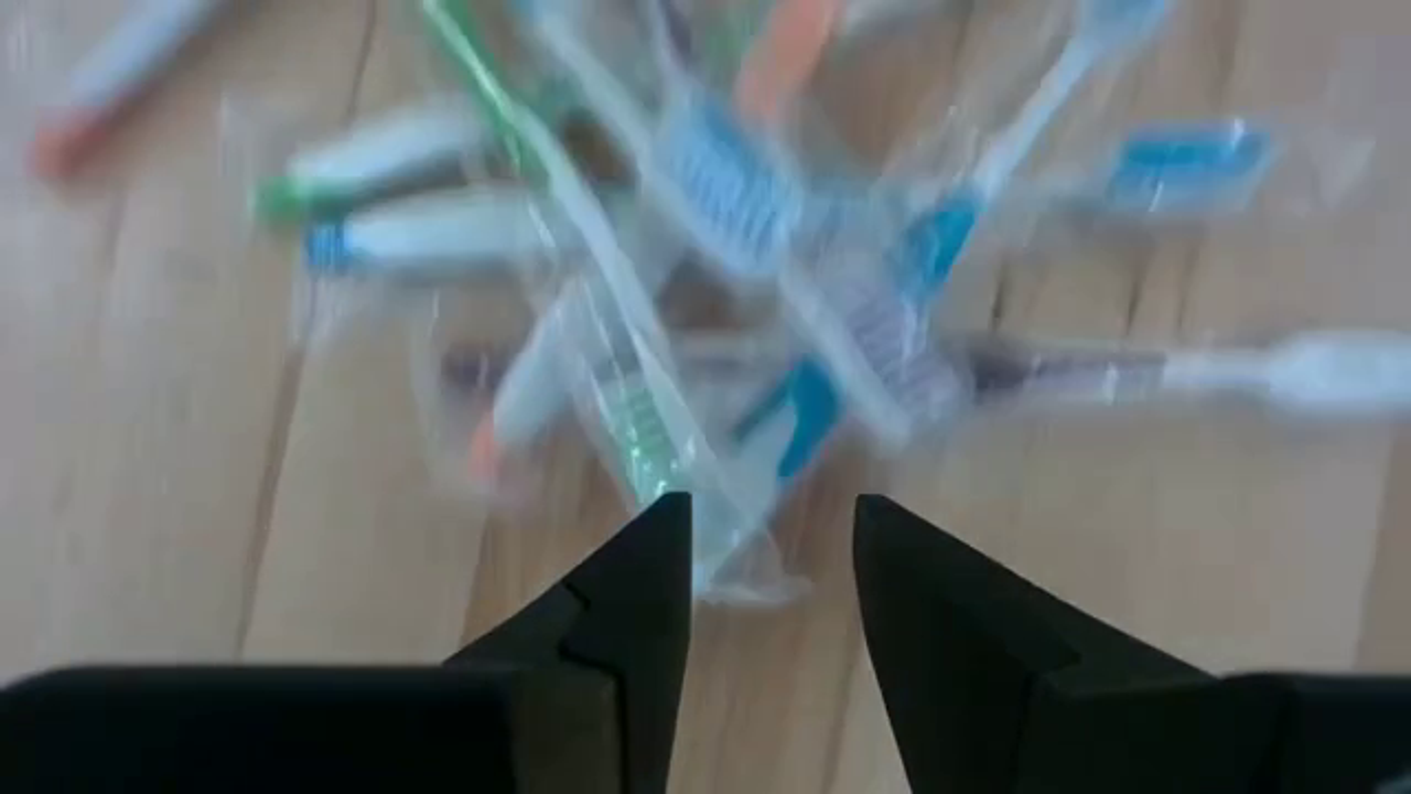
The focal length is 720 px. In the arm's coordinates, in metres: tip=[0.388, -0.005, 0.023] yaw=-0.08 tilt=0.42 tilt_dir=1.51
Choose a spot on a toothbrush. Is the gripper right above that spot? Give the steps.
Toothbrush: pixel (448, 232)
Where the gripper would land: (766, 510)
Error right in the image ≈ -0.061 m
Error up in the image ≈ 0.053 m
Image right, in the arm's axes = (cos(yaw), sin(yaw)) = (cos(-0.08), sin(-0.08)) = (0.997, -0.080)
Image up, in the arm's axes = (-sin(yaw), cos(yaw)) = (0.080, 0.997)
Move = error right · image right + error up · image up = -0.061 · (0.997, -0.080) + 0.053 · (0.080, 0.997) = (-0.057, 0.058) m
Target = tip + move = (0.388, -0.005) + (-0.057, 0.058) = (0.331, 0.053) m
Length of the move = √((-0.057)² + 0.058²) = 0.081 m
Lined up (within 0.02 m)? 0.081 ≥ 0.02, so no
